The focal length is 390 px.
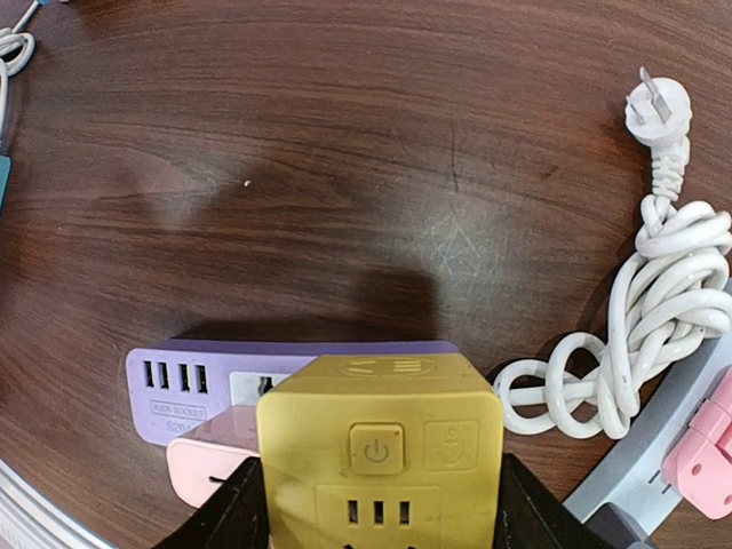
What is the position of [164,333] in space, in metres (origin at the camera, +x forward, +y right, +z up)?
(0.191, -0.114, -0.034)

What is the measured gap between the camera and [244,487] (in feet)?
0.249

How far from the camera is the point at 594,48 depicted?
161mm

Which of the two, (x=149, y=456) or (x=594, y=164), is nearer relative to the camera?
(x=594, y=164)

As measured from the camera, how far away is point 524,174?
16.7 cm

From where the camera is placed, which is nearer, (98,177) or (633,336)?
(633,336)

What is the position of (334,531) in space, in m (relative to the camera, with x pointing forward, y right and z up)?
(0.082, -0.009, -0.064)

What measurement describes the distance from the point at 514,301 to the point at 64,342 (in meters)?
0.277

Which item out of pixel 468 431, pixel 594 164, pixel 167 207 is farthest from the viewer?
pixel 167 207

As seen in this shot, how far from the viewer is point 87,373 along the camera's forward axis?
0.200 metres

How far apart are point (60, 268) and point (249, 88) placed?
17.6cm

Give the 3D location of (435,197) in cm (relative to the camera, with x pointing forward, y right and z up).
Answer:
(17.2, 2.9, 3.4)

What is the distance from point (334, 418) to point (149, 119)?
209mm

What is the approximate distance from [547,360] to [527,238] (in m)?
0.057

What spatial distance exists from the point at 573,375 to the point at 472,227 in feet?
0.282

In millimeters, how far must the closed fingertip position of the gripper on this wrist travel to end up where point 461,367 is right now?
41

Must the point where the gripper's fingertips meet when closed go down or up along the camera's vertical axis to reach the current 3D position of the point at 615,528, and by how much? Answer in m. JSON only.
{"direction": "down", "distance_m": 0.053}

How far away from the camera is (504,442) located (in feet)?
0.544

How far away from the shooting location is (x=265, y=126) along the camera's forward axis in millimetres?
184

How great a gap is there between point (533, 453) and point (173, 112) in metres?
0.267

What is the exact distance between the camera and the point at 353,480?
0.272 feet

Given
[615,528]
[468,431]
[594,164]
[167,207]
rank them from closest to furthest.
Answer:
[468,431]
[615,528]
[594,164]
[167,207]

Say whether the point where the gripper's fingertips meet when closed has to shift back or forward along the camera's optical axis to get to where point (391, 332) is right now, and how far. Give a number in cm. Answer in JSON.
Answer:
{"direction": "forward", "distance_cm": 8.2}

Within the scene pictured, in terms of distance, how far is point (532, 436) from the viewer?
0.538ft

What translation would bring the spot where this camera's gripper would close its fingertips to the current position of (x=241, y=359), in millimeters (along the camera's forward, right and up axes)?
(59, -55, 18)

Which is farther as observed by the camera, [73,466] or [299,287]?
[73,466]

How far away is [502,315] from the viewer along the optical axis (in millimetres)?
168
